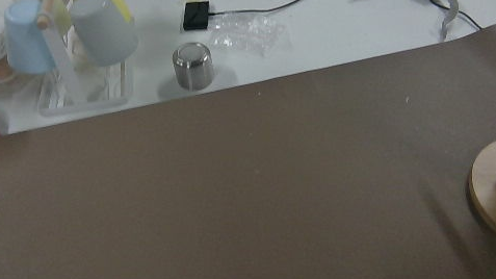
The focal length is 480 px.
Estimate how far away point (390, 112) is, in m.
0.519
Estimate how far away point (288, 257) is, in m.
0.416
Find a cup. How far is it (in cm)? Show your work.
Position in the image: (29, 57)
Edge pixels: (16, 2), (34, 73)
Size in pixels = sqrt((34 - 16)^2 + (73 - 2)^2) = 73 px
True size: about 10.1 cm
Distance = focal length * true size / size in pixels = 480 * 10.1 / 73 = 66.4 cm
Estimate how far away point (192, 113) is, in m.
0.545
